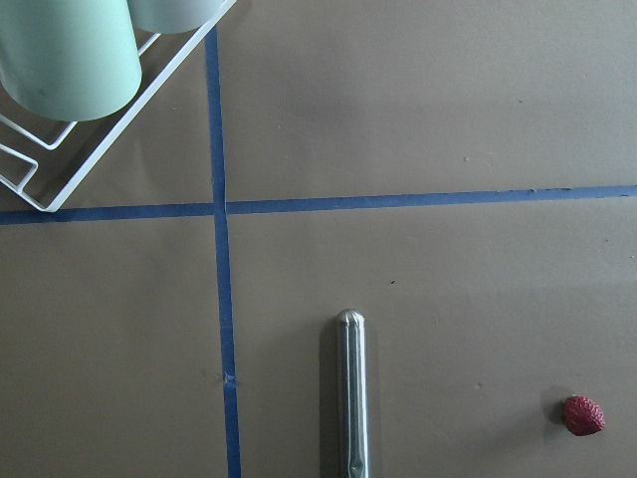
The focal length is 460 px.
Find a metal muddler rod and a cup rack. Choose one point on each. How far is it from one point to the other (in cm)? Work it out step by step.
Metal muddler rod: pixel (352, 368), depth ≈ 36.0 cm
Cup rack: pixel (47, 154), depth ≈ 34.3 cm
Difference across the image ≈ 28.0 cm
Depth difference = 36.0 - 34.3 = 1.7 cm
Distance = √(difference across the image² + depth difference²) = √(28.0² + 1.7²) = 28.1 cm
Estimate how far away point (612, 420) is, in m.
0.406
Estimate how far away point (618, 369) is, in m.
0.407
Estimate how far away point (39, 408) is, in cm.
34.2
